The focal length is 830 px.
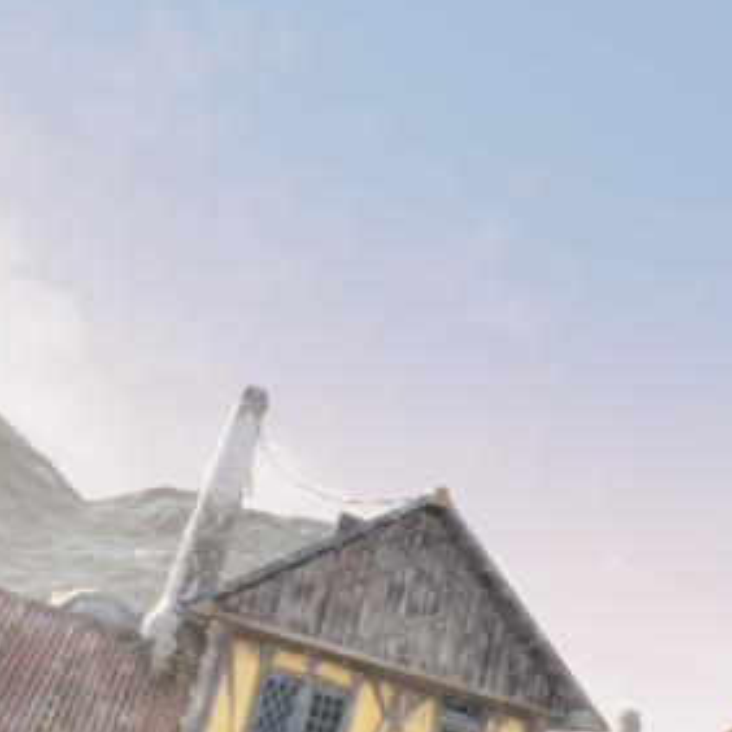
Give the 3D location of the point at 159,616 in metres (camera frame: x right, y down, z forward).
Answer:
(-4.51, 5.57, 17.08)

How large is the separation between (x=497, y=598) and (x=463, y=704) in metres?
1.88

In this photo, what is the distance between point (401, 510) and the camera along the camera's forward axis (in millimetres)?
13565

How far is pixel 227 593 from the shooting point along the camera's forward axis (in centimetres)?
1268

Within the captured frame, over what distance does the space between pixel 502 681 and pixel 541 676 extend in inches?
28.4

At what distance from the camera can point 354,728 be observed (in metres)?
12.8

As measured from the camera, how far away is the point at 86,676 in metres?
16.0

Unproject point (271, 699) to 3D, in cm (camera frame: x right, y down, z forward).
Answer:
(-155, 550, 1268)

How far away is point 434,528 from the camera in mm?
14282

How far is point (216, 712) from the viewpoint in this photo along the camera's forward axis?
12400 millimetres

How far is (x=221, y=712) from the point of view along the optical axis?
12.4 m

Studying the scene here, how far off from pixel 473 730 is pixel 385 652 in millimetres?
1992

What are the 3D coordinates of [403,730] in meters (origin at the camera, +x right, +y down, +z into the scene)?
(0.60, 6.11, 12.98)

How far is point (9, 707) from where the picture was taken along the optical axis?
48.0ft

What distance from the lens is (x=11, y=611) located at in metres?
16.6

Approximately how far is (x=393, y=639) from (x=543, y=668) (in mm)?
2558
